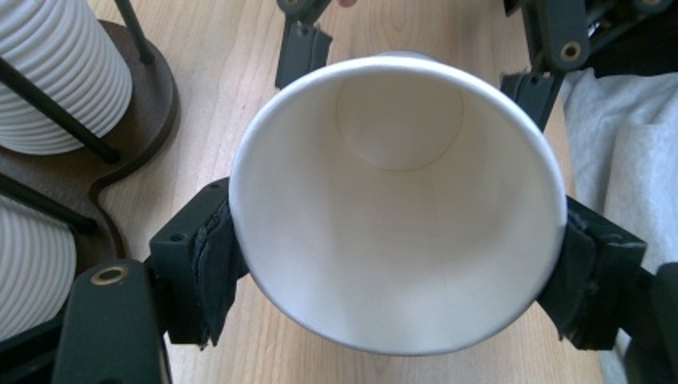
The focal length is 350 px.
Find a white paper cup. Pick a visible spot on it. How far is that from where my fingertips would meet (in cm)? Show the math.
Where the fingertips would meet: pixel (368, 215), depth: about 11.4 cm
White paper cup: pixel (397, 197), depth: about 13.3 cm
Forward = object depth - fingertip depth = 13.3 - 11.4 = 1.9 cm
Right of the fingertips: about 1.3 cm
Down from the fingertips: about -0.5 cm
Straight-line distance = sqrt(forward^2 + right^2 + down^2) = sqrt(1.9^2 + 1.3^2 + (-0.5)^2) = 2.4 cm
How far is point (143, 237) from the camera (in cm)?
18.0
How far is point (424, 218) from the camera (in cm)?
11.8
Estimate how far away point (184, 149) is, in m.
0.20
